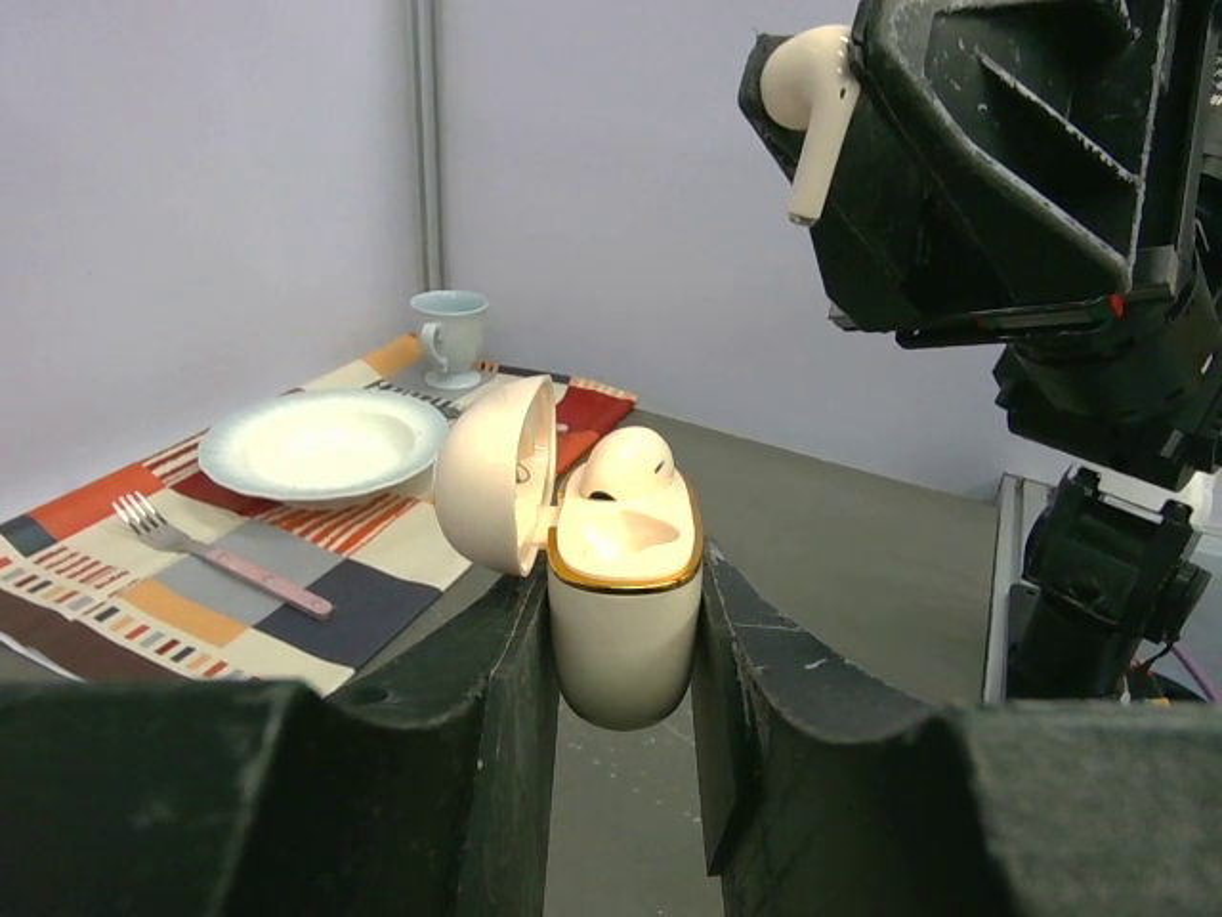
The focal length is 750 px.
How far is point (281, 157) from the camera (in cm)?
74.4
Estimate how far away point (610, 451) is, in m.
0.120
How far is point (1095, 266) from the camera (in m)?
0.142
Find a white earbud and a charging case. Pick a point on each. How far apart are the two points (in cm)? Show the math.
White earbud: pixel (631, 467), depth ≈ 11.7 cm
Charging case: pixel (625, 562), depth ≈ 10.0 cm
Offset across the image ≈ 1.3 cm
Depth offset = 11.7 − 10.0 = 1.7 cm
Straight-line distance = √(offset across the image² + depth offset²) = √(1.3² + 1.7²) = 2.1 cm
